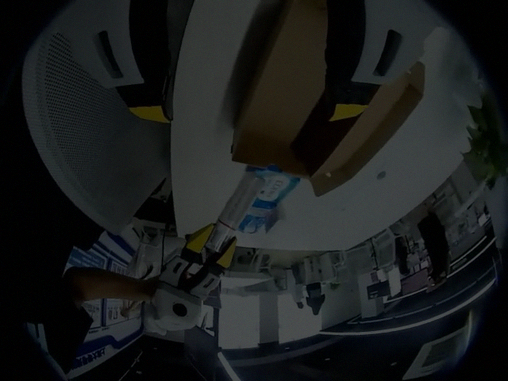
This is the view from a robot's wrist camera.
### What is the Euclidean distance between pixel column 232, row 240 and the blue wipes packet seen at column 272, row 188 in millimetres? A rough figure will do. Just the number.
217

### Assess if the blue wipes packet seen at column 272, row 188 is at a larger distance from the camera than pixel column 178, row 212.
No.

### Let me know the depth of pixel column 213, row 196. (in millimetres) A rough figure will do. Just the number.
504

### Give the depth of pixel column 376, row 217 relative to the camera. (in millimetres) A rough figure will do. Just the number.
654

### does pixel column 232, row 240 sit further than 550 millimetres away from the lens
No.

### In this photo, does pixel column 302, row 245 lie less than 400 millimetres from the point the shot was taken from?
No.

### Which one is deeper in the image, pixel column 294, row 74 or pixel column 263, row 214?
pixel column 263, row 214

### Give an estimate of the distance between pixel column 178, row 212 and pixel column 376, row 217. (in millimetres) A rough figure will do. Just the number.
909

